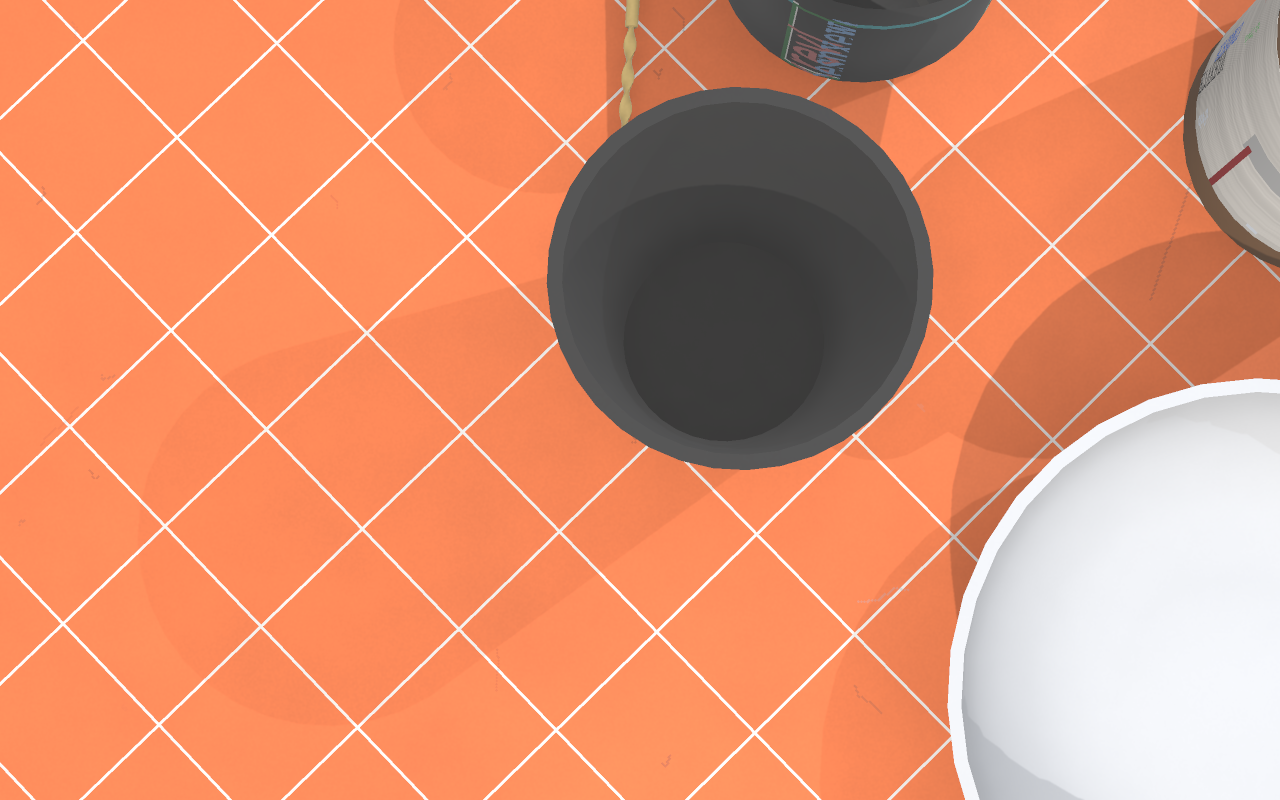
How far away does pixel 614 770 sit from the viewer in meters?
0.628

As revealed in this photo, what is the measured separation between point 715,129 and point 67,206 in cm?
17.5

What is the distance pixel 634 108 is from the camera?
0.643m

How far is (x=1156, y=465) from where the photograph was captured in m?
0.619

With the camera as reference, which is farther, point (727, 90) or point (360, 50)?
point (360, 50)

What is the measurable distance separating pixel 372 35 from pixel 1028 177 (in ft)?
0.519

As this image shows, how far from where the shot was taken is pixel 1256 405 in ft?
1.994

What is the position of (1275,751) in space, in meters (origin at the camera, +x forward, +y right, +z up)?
(0.624, 0.145, -0.080)

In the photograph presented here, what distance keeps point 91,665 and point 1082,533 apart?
23.0 cm

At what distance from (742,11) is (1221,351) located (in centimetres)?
13.7

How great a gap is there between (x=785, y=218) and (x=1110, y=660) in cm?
12.7

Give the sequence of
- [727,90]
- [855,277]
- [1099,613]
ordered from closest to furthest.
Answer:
[727,90]
[855,277]
[1099,613]

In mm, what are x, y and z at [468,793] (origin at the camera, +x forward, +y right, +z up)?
(628, -39, -90)

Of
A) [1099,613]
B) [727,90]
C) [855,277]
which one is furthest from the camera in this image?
[1099,613]

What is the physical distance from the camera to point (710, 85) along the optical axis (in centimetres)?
64.4

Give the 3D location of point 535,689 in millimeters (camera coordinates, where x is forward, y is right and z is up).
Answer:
(630, -24, -67)

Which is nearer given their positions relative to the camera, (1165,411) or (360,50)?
(1165,411)

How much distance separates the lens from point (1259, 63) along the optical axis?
1.846 ft

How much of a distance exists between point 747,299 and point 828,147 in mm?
95

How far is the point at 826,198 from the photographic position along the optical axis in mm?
574

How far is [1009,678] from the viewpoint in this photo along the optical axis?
2.023 ft

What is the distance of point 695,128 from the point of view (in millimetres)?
547
